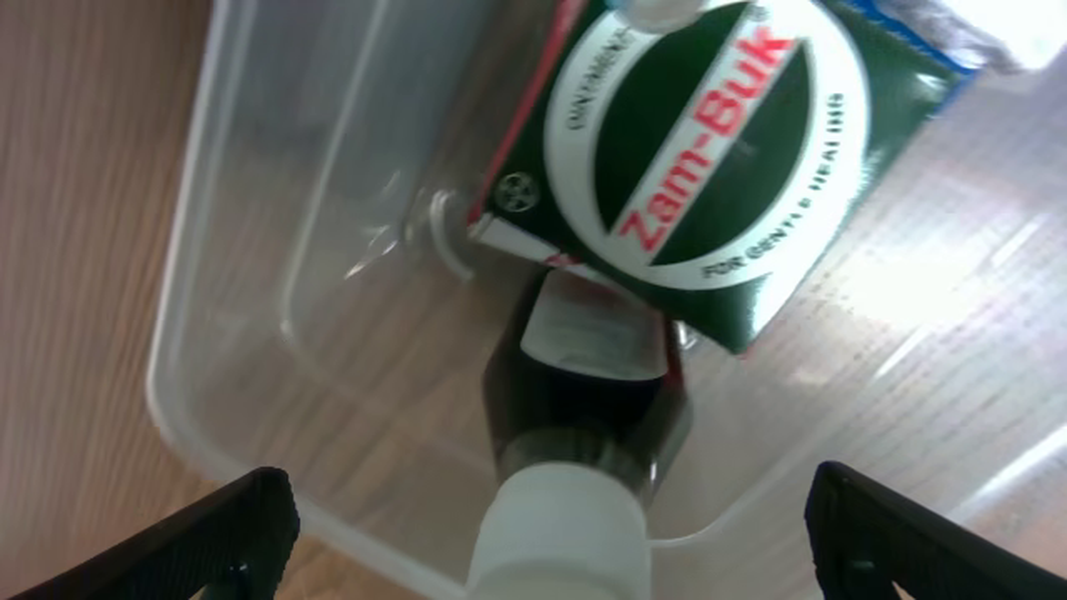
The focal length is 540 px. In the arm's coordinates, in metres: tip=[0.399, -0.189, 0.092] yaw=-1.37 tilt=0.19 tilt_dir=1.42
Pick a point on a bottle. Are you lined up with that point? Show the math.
Bottle: pixel (587, 405)
Going straight down, the gripper lands at: (532, 492)
Error right in the image ≈ 0.008 m
Error up in the image ≈ 0.005 m
Image right, in the arm's axes = (cos(yaw), sin(yaw)) = (cos(-1.37), sin(-1.37)) = (0.199, -0.980)
Image up, in the arm's axes = (-sin(yaw), cos(yaw)) = (0.980, 0.199)
Move = error right * image right + error up * image up = 0.008 * (0.199, -0.980) + 0.005 * (0.980, 0.199) = (0.006, -0.007) m
Goal = tip + move = (0.399, -0.189) + (0.006, -0.007) = (0.405, -0.196) m
Length of the move = sqrt(0.006^2 + (-0.007)^2) = 0.009 m
Lined up (within 0.02 m)? 0.009 < 0.02, so yes
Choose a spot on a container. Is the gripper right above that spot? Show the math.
Container: pixel (335, 310)
Going straight down, the gripper lands at: (532, 492)
Error right in the image ≈ -0.095 m
Error up in the image ≈ -0.015 m (as if seen from straight overhead; perspective puts the point's pixel above the landing spot)
Image right, in the arm's axes = (cos(yaw), sin(yaw)) = (cos(-1.37), sin(-1.37)) = (0.199, -0.980)
Image up, in the arm's axes = (-sin(yaw), cos(yaw)) = (0.980, 0.199)
Move = error right * image right + error up * image up = -0.095 * (0.199, -0.980) + (-0.015) * (0.980, 0.199) = (-0.034, 0.090) m
Goal = tip + move = (0.399, -0.189) + (-0.034, 0.090) = (0.365, -0.099) m
Length of the move = sqrt((-0.034)^2 + 0.090^2) = 0.096 m
Lined up (within 0.02 m)? 0.096 >= 0.02, so no
